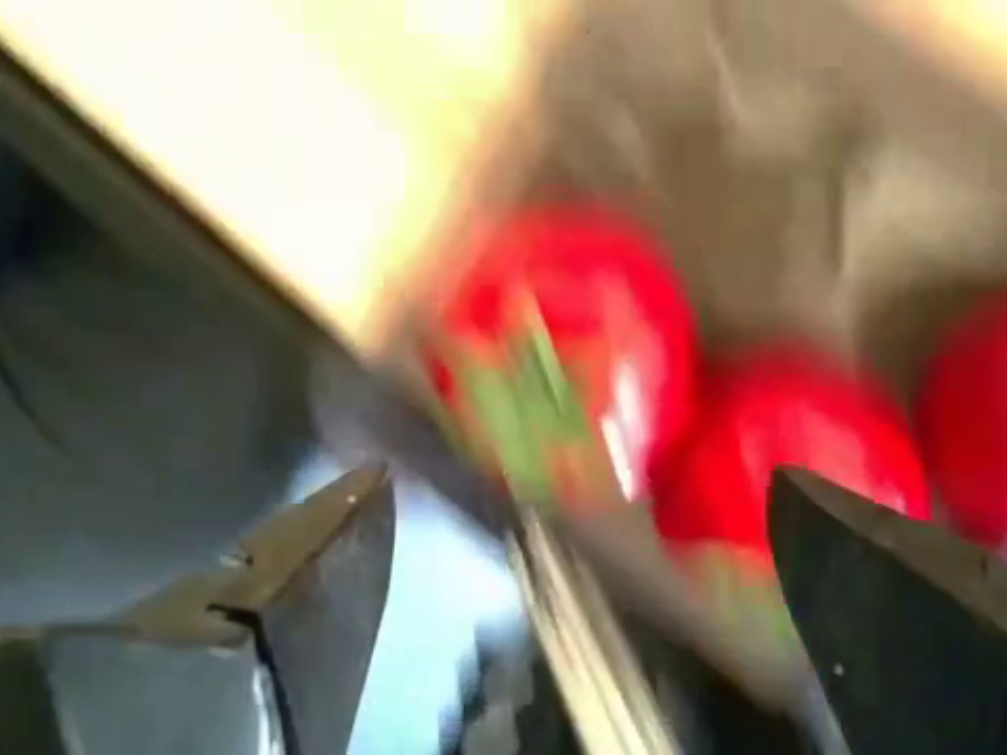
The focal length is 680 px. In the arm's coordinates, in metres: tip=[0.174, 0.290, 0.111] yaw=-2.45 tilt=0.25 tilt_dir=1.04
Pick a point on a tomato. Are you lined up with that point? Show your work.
Tomato: at (561, 347)
Going straight down, the gripper lands at: (642, 343)
Error right in the image ≈ -0.020 m
Error up in the image ≈ 0.000 m
Image right, in the arm's axes = (cos(yaw), sin(yaw)) = (cos(-2.45), sin(-2.45)) = (-0.770, -0.638)
Image up, in the arm's axes = (-sin(yaw), cos(yaw)) = (0.638, -0.770)
Move = error right · image right + error up · image up = -0.020 · (-0.770, -0.638) + 0.000 · (0.638, -0.770) = (0.015, 0.013) m
New position = tip + move = (0.174, 0.290) + (0.015, 0.013) = (0.189, 0.303) m
Length of the move = √(0.015² + 0.013²) = 0.01985 m
Lined up (within 0.02 m)? 0.01985 < 0.02, so yes
